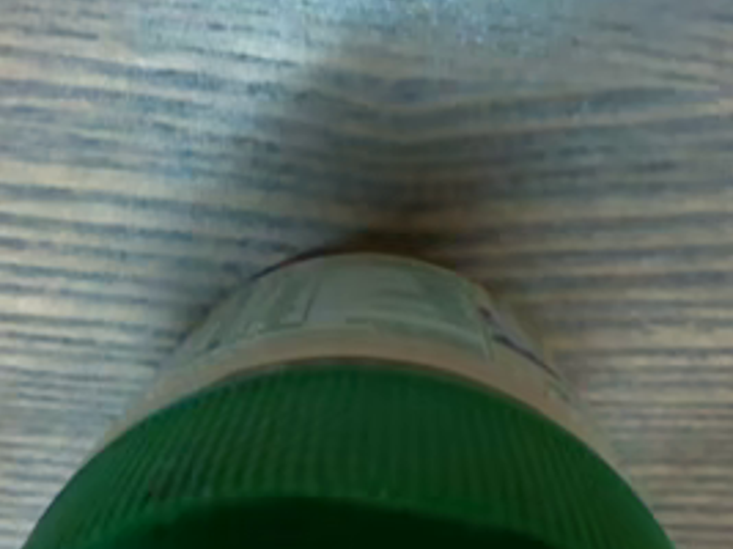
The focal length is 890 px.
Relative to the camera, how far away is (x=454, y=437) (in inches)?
2.68

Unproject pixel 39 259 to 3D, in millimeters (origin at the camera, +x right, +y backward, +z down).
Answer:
(-52, -141, -2)

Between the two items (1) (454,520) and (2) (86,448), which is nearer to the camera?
(1) (454,520)

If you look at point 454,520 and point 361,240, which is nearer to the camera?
point 454,520

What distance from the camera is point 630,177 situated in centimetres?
13.6

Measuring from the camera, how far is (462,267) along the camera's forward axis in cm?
13.9

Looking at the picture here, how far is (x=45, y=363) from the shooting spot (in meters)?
0.144

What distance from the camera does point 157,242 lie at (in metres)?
0.139

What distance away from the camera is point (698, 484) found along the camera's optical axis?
14.5 centimetres

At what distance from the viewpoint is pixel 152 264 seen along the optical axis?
140 millimetres

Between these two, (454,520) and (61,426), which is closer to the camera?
(454,520)

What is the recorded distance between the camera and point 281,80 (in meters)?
0.134

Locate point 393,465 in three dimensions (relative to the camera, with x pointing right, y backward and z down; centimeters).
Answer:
(0.2, -6.3, 1.3)

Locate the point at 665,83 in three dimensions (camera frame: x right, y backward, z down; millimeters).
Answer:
(45, -133, -28)

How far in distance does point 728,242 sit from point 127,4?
3.86 inches

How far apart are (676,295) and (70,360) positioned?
0.318ft

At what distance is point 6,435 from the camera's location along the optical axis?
14.6 centimetres

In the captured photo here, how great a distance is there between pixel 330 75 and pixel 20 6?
1.88 inches

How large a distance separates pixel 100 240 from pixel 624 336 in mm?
84

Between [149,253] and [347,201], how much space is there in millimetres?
32
